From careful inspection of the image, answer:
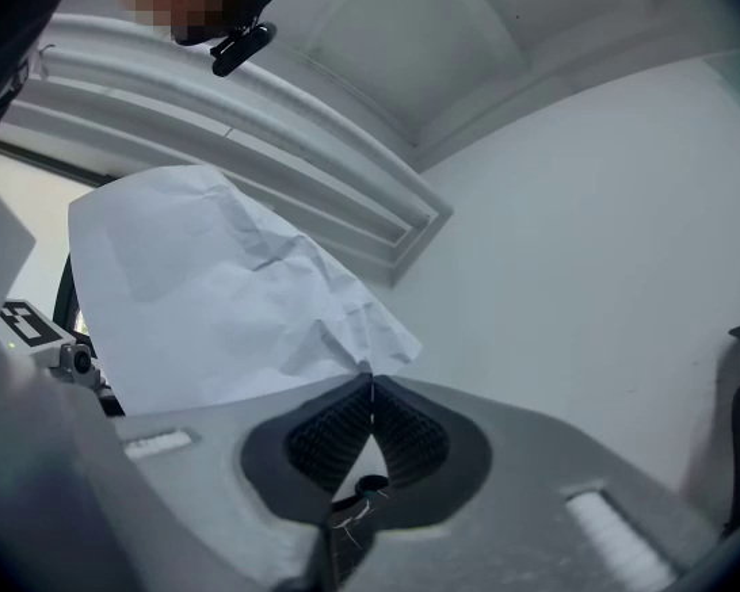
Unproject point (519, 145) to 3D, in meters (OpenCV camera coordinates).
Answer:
(0.920, -0.890, 0.883)

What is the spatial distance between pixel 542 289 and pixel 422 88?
2.095 m

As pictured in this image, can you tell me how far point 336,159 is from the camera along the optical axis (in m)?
0.921

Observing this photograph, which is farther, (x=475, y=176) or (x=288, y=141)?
(x=475, y=176)

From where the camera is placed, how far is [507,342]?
843 mm

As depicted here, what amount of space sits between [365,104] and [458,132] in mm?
990

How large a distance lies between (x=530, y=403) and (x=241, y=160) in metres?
1.854

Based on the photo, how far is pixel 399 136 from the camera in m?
1.777

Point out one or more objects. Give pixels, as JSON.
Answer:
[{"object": "creased sheet", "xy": [202, 298]}]

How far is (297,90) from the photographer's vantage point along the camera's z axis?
556 millimetres

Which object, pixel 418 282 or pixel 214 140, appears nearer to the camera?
pixel 214 140

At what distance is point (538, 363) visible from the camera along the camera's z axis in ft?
2.342

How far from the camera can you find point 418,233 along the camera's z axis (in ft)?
4.711

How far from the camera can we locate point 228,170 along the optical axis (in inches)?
33.19

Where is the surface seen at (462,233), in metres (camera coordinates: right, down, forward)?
(0.564, -0.370, 1.141)

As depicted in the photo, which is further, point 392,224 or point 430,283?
point 392,224

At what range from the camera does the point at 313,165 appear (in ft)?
3.107

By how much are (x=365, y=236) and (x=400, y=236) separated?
12.21 inches
